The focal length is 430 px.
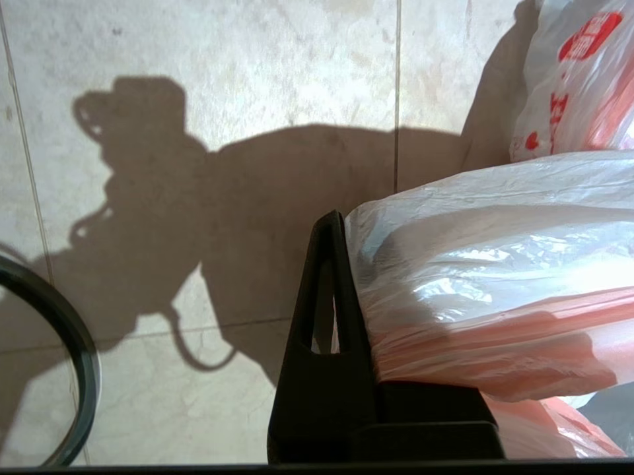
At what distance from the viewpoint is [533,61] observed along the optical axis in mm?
367

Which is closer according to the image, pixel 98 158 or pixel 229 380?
pixel 98 158

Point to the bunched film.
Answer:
(514, 297)

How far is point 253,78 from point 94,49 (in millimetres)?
118

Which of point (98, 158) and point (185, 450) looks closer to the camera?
point (98, 158)

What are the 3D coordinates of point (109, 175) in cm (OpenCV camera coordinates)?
(-16.6, -5.0, 34.2)

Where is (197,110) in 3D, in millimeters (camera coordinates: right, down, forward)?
(-97, -102, 347)

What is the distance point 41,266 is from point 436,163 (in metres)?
0.353

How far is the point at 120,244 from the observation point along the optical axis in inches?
14.01

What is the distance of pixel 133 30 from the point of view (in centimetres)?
31.9

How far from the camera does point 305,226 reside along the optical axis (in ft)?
1.278

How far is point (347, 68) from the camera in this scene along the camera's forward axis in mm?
367

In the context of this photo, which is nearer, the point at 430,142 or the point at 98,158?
the point at 98,158

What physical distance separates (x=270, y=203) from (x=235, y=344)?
13.6cm

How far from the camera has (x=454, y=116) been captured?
0.399m

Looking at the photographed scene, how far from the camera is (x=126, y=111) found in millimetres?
334

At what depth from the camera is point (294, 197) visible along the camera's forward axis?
382 mm

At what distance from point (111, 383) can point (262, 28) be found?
0.331m
